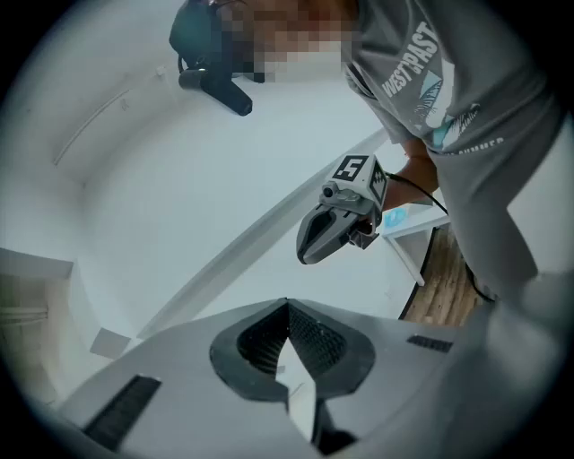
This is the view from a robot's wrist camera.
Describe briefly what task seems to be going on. Handling a thin white item with hand-held grippers
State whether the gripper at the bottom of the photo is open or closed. It looks mostly closed, with its jaws meeting at the tip around a thin white item.
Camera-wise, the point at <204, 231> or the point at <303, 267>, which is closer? the point at <204, 231>
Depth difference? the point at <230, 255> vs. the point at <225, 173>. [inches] about 4.6 inches
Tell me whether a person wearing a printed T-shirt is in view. Yes, a person in a grey T-shirt with printed lettering is in view.
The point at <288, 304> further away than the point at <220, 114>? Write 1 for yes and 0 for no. 0
